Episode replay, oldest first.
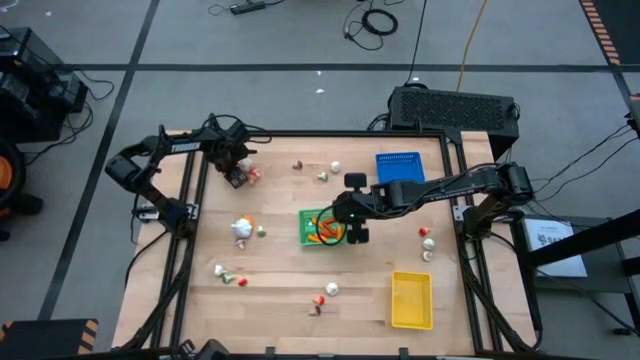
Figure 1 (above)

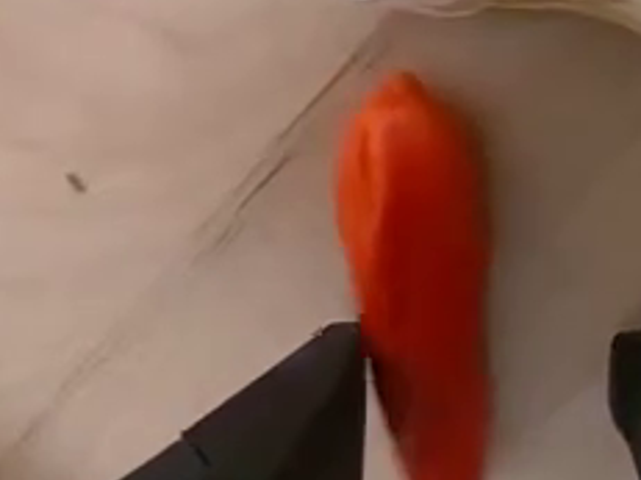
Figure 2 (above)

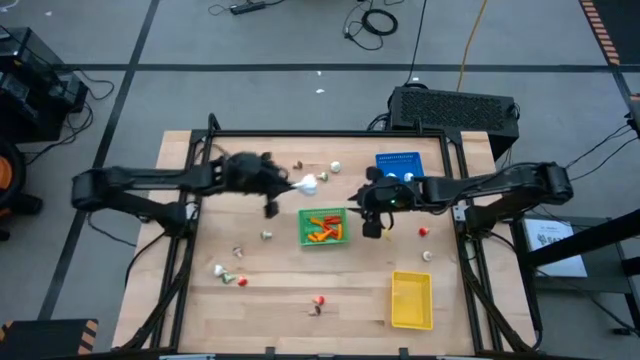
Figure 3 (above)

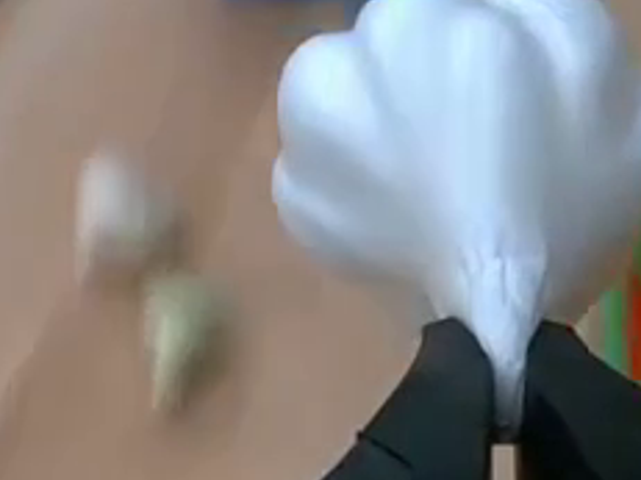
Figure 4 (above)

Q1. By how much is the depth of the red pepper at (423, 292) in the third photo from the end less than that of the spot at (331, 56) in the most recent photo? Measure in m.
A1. 0.030

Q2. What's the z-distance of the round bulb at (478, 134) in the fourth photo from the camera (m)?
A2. 0.114

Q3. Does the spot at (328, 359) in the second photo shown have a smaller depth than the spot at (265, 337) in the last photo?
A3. yes

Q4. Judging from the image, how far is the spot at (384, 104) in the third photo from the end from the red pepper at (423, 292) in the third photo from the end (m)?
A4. 0.021

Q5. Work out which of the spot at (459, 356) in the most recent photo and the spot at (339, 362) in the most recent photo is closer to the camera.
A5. spot at (459, 356) in the most recent photo

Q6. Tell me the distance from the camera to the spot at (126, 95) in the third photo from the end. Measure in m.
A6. 0.108

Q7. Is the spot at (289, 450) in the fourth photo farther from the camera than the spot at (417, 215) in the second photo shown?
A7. yes

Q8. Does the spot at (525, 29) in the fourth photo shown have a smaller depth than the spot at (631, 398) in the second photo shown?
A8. no

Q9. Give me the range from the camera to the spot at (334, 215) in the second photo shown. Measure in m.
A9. 0.106

